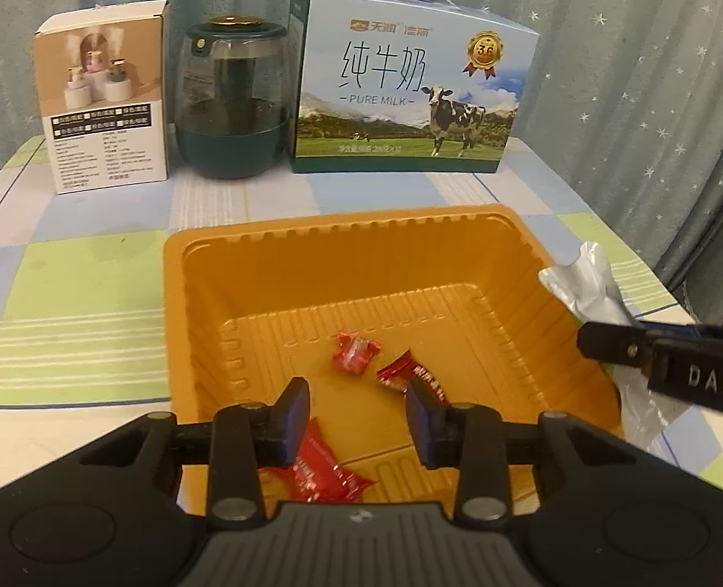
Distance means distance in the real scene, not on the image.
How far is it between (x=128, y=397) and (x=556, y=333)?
0.30 meters

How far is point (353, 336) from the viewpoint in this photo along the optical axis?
294mm

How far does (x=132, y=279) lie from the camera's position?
12.24 inches

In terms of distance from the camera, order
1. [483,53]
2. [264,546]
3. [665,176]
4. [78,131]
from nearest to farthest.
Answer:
[264,546] < [78,131] < [483,53] < [665,176]

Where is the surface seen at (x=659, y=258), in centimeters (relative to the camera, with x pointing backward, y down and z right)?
(-103.6, -9.8, 88.7)

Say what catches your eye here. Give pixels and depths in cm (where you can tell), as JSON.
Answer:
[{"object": "blue milk carton", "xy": [408, 86], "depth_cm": 42.1}, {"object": "checked tablecloth", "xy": [52, 310], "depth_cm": 27.2}, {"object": "star-print curtain", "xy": [628, 39]}, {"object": "white product box", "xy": [106, 101], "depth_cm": 32.8}, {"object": "dark green jar", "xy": [232, 98], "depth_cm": 36.1}]

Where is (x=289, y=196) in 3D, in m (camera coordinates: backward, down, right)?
(-0.427, -0.100, -0.075)

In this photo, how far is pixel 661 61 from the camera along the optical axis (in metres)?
0.70

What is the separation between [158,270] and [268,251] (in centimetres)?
11.5

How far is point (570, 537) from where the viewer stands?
0.05 meters

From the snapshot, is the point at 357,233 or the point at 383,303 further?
the point at 383,303

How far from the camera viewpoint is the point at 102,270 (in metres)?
0.31

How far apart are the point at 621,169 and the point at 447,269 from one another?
2.986 feet

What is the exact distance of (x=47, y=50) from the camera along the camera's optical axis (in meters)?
0.27

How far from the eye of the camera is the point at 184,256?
0.809 feet

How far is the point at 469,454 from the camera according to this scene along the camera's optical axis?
0.261ft

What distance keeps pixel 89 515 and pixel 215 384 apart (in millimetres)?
187

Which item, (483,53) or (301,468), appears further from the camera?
(483,53)
